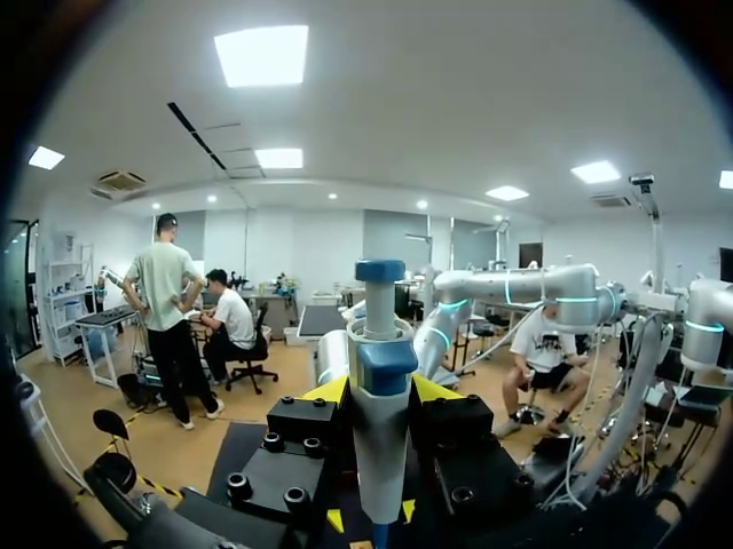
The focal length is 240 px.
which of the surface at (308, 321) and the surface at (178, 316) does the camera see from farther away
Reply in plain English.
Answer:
Measured from the camera, the farther of the surface at (308, 321) and the surface at (178, 316) is the surface at (308, 321).
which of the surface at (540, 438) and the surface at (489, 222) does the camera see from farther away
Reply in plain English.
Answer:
Measured from the camera, the farther of the surface at (540, 438) and the surface at (489, 222) is the surface at (489, 222).
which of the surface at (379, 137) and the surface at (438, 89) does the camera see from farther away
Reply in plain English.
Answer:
Measured from the camera, the farther of the surface at (379, 137) and the surface at (438, 89) is the surface at (379, 137).
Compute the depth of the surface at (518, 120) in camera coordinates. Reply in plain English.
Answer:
The camera is separated from the surface at (518, 120) by 155 cm.
